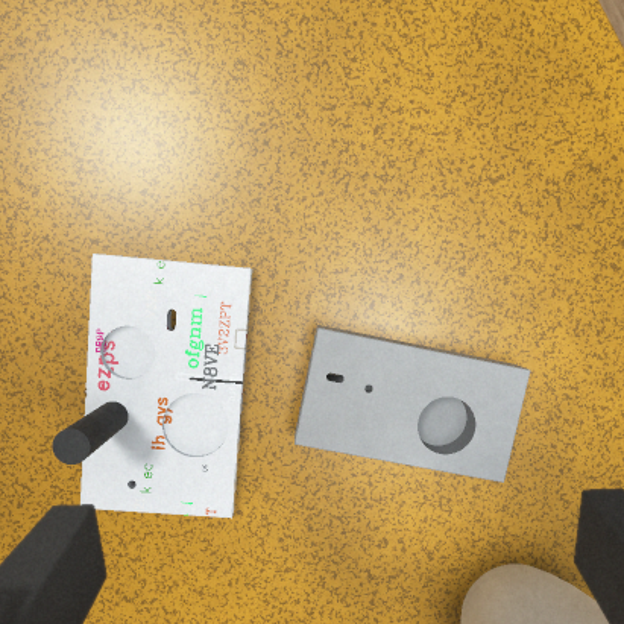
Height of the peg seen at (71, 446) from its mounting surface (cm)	5.8 cm
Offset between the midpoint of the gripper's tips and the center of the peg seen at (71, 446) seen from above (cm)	10.4 cm
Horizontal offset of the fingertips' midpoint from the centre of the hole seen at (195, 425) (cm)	6.5 cm
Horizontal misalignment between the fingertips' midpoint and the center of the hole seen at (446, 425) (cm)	6.8 cm
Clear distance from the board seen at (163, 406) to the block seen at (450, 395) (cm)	2.9 cm
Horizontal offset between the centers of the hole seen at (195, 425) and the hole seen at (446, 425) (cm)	12.6 cm
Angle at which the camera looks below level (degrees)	87 degrees
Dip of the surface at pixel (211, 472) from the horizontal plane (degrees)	0 degrees
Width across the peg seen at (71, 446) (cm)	1.5 cm
